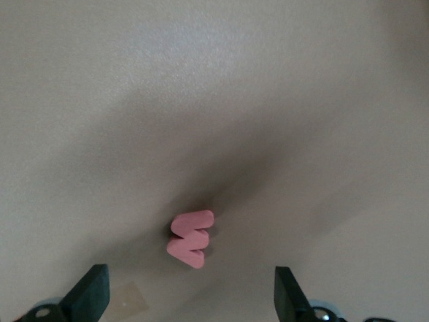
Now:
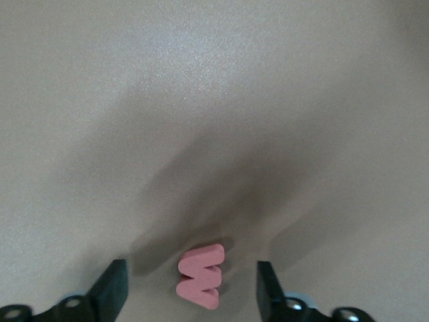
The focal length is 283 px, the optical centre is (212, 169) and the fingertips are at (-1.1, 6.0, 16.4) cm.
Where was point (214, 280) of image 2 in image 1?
[202, 242]
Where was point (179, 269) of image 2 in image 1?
[171, 229]
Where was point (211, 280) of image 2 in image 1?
[200, 241]
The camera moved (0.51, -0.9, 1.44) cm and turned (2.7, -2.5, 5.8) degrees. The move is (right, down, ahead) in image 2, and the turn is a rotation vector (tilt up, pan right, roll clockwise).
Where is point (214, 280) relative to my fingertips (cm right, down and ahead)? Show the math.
In image 1: (202, 242)
Lens distortion: small
Corrected for the turn = (202, 242) rotated by (-2.7, 2.5, -5.8) degrees = (222, 256)
Parallax in y = 256 - 280 = -24 px
Pixels from centre = 256 - 169 = 87 px
Depth = (focal length · move down - pixels from centre · move ahead) / parallax = (283 · (-0.9) - 87 · 1.44) / (-24) = (-254.7 - 125.28) / (-24) = -379.98 / (-24) = 15.8 cm
Right of the camera = (x - centre x) · depth / focal length = (214 - 212) · 15.8 / 283 = 0.1 cm
Down from the camera = (y - centre y) · depth / focal length = (280 - 169) · 15.8 / 283 = 6.2 cm
From the fingertips = (right, down, depth) - fingertips = (0.1, 6.2, 15.8) - (-1.1, 6.0, 16.4) = (1.2, 0.2, -0.6) cm
Is that point where the fingertips would close? yes
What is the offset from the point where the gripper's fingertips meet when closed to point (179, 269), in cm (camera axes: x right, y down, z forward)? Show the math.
In image 1: (171, 229)
Lens distortion: small
Corrected for the turn = (171, 229) rotated by (-2.7, 2.5, -5.8) degrees = (190, 246)
Parallax in y = 246 - 269 = -23 px
Pixels from centre = 246 - 169 = 77 px
Depth = (focal length · move down - pixels from centre · move ahead) / parallax = (283 · (-0.9) - 77 · 1.44) / (-23) = (-254.7 - 110.88) / (-23) = -365.58 / (-23) = 15.9 cm
Right of the camera = (x - centre x) · depth / focal length = (179 - 212) · 15.9 / 283 = -1.9 cm
Down from the camera = (y - centre y) · depth / focal length = (269 - 169) · 15.9 / 283 = 5.6 cm
From the fingertips = (right, down, depth) - fingertips = (-1.9, 5.6, 15.9) - (-1.1, 6.0, 16.4) = (-0.8, -0.4, -0.5) cm
Is that point where the fingertips would close? yes
